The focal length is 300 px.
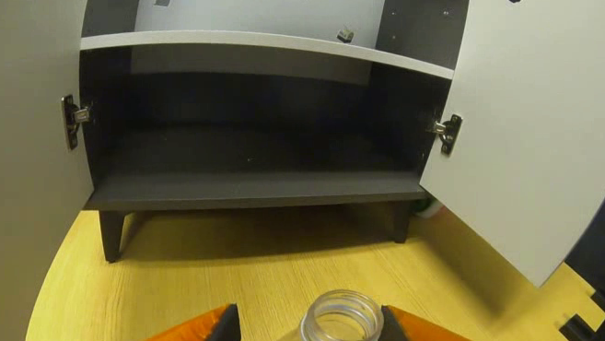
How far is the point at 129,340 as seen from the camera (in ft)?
0.771

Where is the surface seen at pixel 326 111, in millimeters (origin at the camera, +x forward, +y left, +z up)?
(581, -48, 136)

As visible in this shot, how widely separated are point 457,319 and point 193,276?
365 millimetres

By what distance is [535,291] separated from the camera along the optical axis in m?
0.355

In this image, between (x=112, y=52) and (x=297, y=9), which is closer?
(x=112, y=52)

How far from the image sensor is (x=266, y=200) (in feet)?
1.050

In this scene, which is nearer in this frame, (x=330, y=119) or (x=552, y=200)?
(x=552, y=200)

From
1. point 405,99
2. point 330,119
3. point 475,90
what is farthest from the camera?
point 330,119

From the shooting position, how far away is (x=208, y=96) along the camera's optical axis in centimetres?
50.9

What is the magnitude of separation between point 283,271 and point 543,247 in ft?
1.058

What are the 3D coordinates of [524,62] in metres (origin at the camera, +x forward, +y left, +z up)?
(0.222, -0.227, 0.133)

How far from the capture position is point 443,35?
1.152ft

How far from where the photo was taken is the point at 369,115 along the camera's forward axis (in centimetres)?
55.9

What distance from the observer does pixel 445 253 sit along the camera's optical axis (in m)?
0.444

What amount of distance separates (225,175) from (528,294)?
53.1 cm

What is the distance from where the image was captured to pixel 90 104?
0.259m

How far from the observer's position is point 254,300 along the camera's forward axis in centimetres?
32.5

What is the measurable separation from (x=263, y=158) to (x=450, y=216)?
1.342 ft

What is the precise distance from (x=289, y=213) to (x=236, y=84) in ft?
0.926

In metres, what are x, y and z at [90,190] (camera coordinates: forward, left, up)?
(0.264, 0.234, -0.020)

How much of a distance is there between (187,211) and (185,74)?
0.905ft

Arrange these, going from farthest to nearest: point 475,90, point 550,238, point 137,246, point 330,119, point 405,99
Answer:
point 330,119 → point 405,99 → point 137,246 → point 475,90 → point 550,238

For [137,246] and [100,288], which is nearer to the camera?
[100,288]
